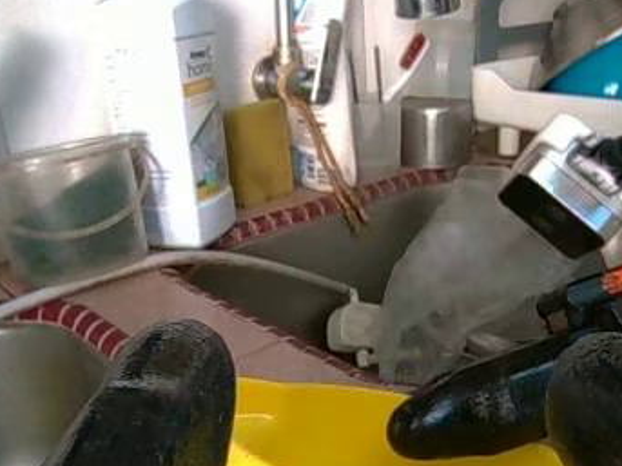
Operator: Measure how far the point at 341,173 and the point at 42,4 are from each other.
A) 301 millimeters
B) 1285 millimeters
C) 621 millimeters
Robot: A)
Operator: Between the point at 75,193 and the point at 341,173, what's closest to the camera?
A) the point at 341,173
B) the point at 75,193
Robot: B)
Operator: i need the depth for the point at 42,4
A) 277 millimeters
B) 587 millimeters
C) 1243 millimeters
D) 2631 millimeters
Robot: B)
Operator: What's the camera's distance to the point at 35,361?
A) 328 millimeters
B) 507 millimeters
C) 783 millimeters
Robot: B)
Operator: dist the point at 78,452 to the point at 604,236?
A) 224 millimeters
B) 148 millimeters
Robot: A)
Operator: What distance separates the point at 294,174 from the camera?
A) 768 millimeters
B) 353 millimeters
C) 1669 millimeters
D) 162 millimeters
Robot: A)
